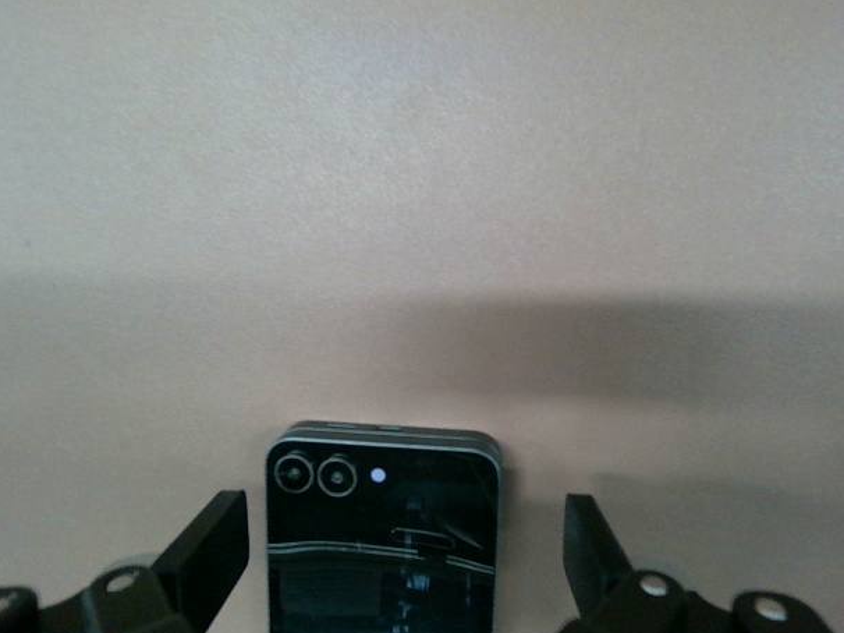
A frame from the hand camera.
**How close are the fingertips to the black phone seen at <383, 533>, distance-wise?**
around 0.011 m

